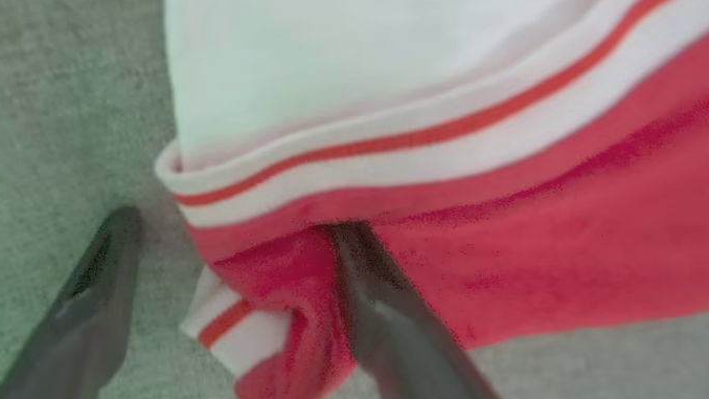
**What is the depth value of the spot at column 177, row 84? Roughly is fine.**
7 cm.

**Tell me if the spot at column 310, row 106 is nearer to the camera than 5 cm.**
Nope.

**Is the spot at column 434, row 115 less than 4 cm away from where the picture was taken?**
Nope.

